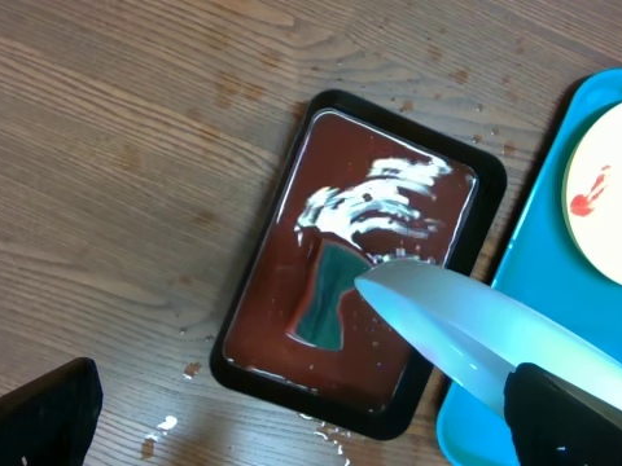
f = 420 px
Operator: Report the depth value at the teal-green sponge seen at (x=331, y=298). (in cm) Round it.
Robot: 40
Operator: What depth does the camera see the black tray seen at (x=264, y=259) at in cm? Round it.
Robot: 39
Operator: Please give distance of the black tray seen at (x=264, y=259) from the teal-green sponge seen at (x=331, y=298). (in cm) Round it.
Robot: 7
